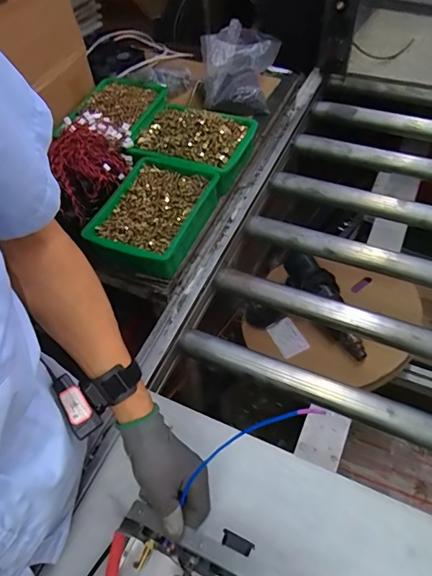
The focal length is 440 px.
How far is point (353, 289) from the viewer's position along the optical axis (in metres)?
1.006

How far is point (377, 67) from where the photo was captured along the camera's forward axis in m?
1.097

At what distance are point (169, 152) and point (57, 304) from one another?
0.535 m

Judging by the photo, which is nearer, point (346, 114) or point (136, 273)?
point (136, 273)

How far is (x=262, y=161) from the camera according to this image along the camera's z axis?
0.967 m

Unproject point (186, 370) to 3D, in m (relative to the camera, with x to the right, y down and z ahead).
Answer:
(-0.066, 0.185, 0.982)

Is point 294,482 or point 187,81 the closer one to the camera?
point 294,482

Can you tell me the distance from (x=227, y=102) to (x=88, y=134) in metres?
0.339

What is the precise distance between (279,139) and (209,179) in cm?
27.1

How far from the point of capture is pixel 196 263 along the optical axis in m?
0.826

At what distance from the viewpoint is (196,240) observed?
0.861 m

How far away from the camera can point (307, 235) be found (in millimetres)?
863

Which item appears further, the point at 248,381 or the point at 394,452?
the point at 248,381

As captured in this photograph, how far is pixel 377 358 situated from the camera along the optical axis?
34.10 inches

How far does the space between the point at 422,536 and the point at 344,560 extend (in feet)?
0.336

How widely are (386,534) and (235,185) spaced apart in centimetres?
67.3

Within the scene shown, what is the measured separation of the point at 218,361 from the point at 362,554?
33.7cm

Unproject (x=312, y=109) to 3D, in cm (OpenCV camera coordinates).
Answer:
(24.2, -44.7, 109.1)

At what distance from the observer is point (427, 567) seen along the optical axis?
20.53 inches

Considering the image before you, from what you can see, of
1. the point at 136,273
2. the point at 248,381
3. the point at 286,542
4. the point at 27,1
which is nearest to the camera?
the point at 286,542

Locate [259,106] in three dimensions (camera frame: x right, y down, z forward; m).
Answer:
(0.101, -0.423, 1.016)

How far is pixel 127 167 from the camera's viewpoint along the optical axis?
90.5cm

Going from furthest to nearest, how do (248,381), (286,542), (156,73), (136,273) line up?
(248,381), (156,73), (136,273), (286,542)
